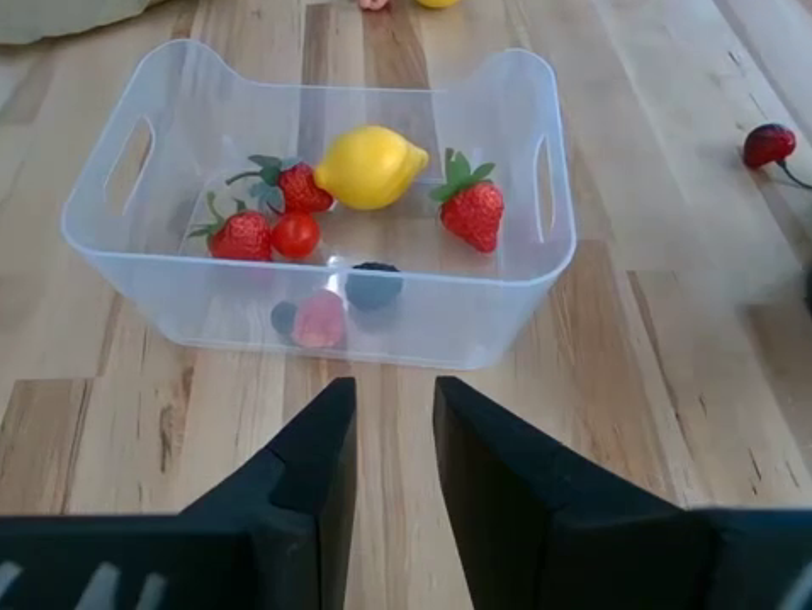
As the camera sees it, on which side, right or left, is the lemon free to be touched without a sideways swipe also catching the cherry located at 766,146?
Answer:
left
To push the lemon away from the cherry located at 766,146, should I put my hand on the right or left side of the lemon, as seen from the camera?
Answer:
right
